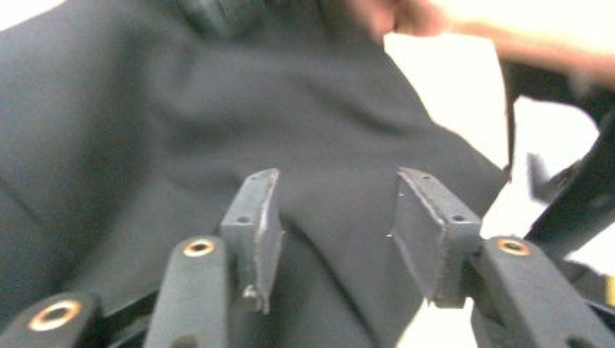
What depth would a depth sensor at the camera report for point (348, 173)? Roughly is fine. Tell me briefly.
Point (348, 173) appears at a camera distance of 215 millimeters.
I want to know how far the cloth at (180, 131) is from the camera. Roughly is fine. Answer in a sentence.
The range from the camera to the cloth at (180, 131) is 197 millimeters.
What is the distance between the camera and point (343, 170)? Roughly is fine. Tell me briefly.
The z-distance from the camera to point (343, 170) is 215 millimeters.
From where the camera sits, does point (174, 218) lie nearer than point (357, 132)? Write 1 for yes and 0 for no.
1
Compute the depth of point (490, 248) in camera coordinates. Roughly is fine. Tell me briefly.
The image puts point (490, 248) at a depth of 64 millimeters.
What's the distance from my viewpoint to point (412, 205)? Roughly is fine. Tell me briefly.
From the lens, point (412, 205) is about 86 millimeters away.
